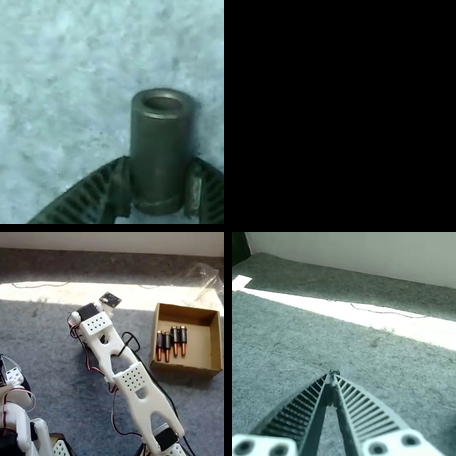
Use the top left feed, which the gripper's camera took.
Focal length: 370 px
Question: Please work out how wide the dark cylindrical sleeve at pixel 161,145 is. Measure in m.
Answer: 0.019 meters

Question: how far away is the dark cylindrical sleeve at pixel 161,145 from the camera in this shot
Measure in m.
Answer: 0.098 meters

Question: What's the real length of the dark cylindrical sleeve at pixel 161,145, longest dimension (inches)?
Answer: 1.5 inches

